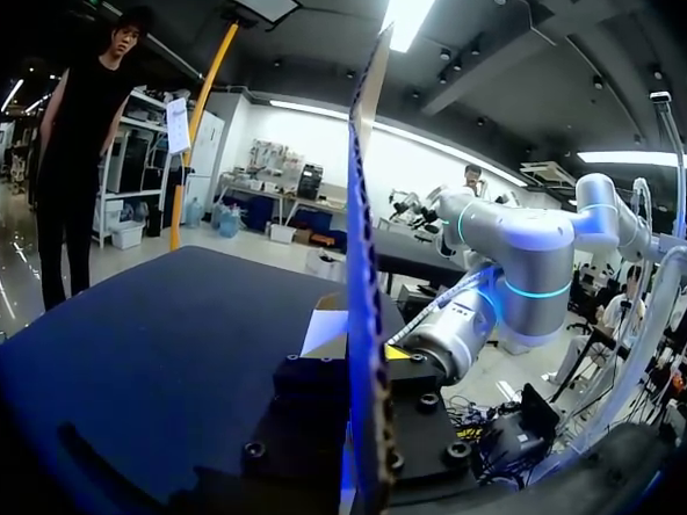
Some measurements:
<question>Is the spot at (461, 168) or the spot at (542, 172) the nearer one?</question>
<answer>spot at (542, 172)</answer>
<question>Is the spot at (209, 159) or the spot at (174, 122) the nearer one?</question>
<answer>spot at (174, 122)</answer>
<question>Is the spot at (419, 114) or the spot at (196, 144) the nearer one?</question>
<answer>spot at (196, 144)</answer>
<question>What distance is the spot at (230, 162) from the camera at in m? A rough figure will do. Number only.</question>
<answer>4.2</answer>
<question>The spot at (174, 122) and the spot at (542, 172): distance in m? A rough figure will do. Number only.</question>
<answer>5.3</answer>
<question>How far is it from the spot at (196, 144) over to the spot at (209, 159) in m? A rough figure will do. Number only.</question>
<answer>0.6</answer>
<question>How far is the spot at (461, 168) from the spot at (419, 114) in m? A rough figure will do. Number only.</question>
<answer>1.6</answer>
